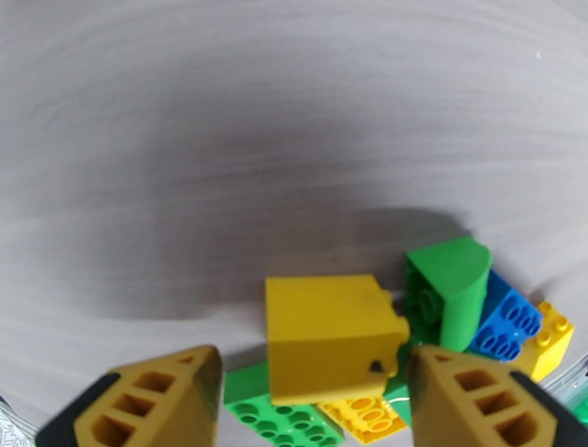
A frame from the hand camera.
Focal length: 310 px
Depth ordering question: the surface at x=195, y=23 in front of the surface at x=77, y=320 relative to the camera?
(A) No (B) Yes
(B)
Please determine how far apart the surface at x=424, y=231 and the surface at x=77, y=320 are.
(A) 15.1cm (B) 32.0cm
(A)
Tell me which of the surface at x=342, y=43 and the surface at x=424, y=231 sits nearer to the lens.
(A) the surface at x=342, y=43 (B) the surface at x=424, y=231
(A)
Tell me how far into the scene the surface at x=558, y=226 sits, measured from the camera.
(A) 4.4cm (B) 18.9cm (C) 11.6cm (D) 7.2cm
(C)
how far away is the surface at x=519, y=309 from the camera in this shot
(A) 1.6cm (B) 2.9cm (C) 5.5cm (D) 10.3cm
(D)
